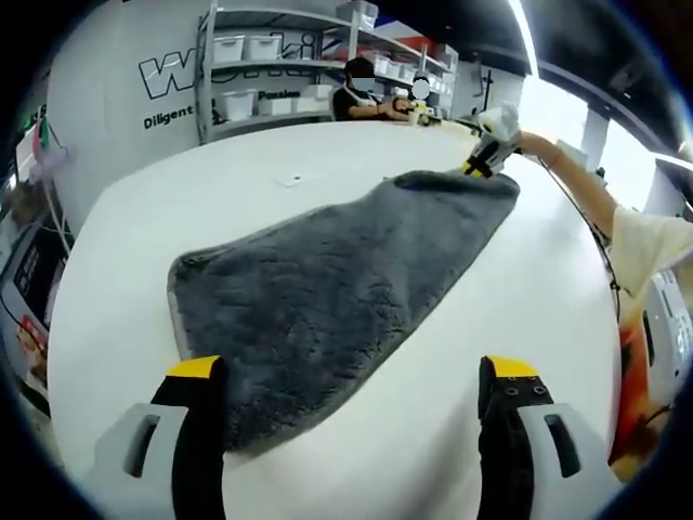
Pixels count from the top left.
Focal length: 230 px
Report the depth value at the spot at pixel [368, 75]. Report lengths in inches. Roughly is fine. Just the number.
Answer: 51
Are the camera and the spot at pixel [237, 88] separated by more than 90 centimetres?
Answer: yes
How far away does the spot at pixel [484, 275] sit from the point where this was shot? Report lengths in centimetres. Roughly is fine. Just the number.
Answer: 22
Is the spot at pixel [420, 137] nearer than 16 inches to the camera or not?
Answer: no
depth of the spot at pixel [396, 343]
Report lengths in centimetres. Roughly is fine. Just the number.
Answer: 15
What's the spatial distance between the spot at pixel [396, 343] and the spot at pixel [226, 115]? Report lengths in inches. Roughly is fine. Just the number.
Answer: 88
